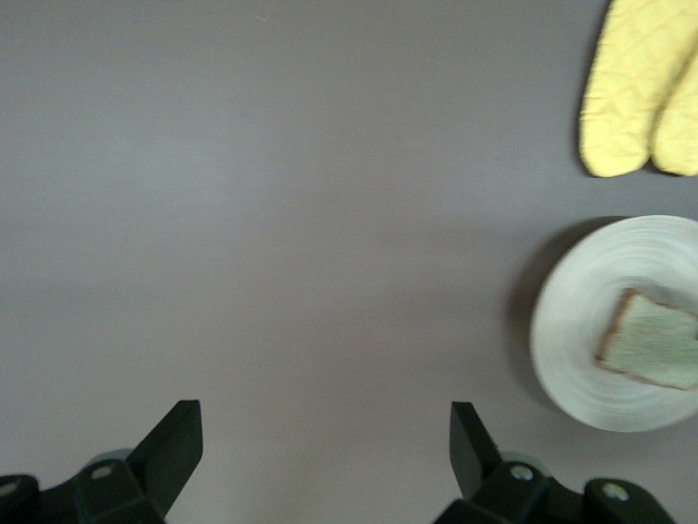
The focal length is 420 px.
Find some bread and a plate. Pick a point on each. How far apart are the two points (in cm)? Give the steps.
Bread: pixel (650, 344), depth: about 58.0 cm
Plate: pixel (646, 253), depth: about 56.1 cm
Gap across the image: about 12.6 cm
Depth gap = 58.0 - 56.1 = 1.9 cm
Distance = sqrt(gap across the image^2 + depth gap^2) = sqrt(12.6^2 + 1.9^2) = 12.7 cm
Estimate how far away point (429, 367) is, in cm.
59.5
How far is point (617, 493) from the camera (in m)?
0.095
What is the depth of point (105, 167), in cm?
53.1
